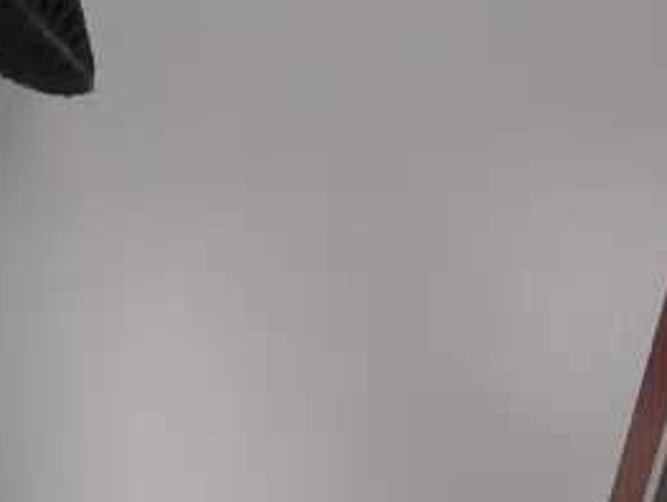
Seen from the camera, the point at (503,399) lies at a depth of 479 mm.
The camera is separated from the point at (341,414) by 386 mm.
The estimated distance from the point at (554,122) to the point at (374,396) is 142 mm.
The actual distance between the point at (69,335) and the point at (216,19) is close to 95 mm.
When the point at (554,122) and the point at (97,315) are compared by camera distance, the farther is the point at (554,122).
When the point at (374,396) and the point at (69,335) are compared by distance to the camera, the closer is the point at (69,335).
